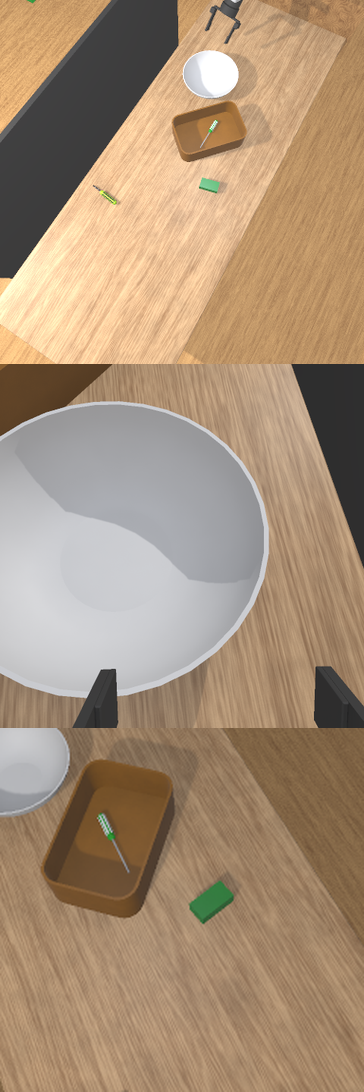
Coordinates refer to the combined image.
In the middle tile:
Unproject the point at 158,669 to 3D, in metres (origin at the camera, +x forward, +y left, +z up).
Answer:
(0.219, 0.013, -0.069)

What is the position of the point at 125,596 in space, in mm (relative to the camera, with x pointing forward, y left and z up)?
(271, 39, -35)

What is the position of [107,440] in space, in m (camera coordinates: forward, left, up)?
(0.293, 0.056, 0.079)

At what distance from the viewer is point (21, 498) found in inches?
10.97

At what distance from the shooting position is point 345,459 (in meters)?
0.724

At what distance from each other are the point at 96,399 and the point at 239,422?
0.130 m

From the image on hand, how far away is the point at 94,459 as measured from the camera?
297 mm

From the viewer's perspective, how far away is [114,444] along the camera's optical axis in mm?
294

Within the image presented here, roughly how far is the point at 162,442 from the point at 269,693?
191 mm

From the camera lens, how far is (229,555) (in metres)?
0.265

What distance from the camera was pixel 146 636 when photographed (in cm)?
25.3

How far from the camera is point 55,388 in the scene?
12.65 inches

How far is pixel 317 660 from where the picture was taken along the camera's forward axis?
0.862ft

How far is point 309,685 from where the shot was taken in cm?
25.6

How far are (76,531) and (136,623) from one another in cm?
8.4

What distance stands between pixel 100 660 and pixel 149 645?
0.102 ft

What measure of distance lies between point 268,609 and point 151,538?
10.0cm
